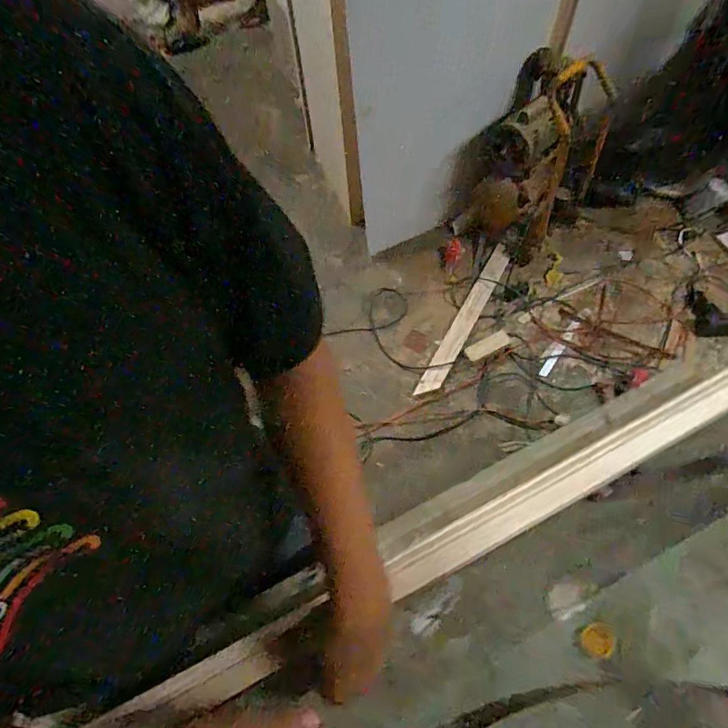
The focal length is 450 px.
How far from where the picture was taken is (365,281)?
6.155 feet

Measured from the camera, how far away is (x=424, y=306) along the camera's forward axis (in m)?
1.806

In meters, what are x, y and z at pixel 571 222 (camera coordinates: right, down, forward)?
(0.821, -0.559, 1.802)

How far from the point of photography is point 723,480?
542 millimetres

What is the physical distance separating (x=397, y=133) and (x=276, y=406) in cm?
126.9

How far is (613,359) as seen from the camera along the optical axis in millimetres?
1609

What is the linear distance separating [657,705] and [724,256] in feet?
6.496

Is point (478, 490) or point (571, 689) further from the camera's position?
point (478, 490)

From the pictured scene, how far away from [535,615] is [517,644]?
1.41 inches

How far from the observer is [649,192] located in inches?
75.51

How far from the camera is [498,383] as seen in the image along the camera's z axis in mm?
1611

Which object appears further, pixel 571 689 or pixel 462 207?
pixel 462 207

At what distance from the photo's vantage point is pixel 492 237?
188.8cm

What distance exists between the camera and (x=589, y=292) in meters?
1.752

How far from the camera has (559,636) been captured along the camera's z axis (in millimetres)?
481

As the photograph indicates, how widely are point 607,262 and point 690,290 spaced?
31.8cm

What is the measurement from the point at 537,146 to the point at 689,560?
1.512 m

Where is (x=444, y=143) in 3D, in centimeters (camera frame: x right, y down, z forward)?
(30.6, -84.2, 173.8)

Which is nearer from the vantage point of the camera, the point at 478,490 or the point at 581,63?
the point at 478,490

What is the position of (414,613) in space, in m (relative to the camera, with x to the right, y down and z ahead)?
(0.055, 0.274, 0.500)

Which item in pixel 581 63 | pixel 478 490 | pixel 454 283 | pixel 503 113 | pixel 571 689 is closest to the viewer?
pixel 571 689

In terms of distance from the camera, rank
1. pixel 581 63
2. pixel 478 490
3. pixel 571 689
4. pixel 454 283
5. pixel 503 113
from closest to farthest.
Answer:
pixel 571 689 < pixel 478 490 < pixel 581 63 < pixel 503 113 < pixel 454 283

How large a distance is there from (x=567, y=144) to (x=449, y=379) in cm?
92.0
